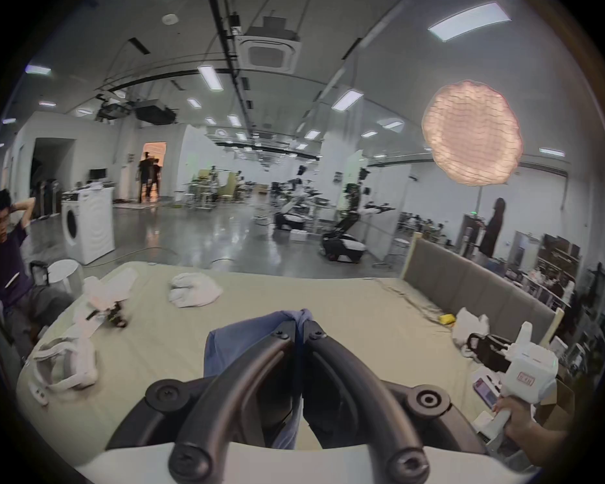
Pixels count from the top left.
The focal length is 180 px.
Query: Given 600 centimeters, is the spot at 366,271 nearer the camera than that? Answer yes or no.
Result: yes
